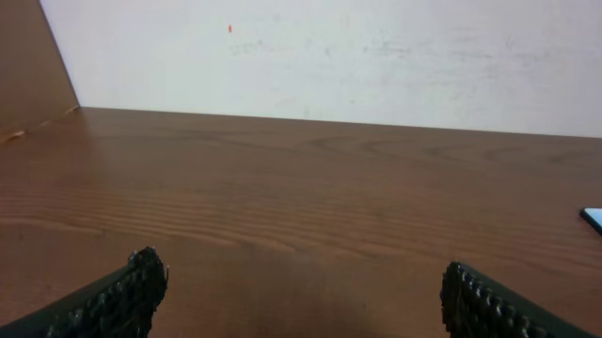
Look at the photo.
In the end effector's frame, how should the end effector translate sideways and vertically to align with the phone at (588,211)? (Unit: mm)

350 millimetres to the right, 138 millimetres down.

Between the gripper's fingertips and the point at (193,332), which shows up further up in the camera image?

The gripper's fingertips.

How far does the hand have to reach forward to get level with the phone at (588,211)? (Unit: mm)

~241 millimetres.

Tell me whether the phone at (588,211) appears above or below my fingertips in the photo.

Above.

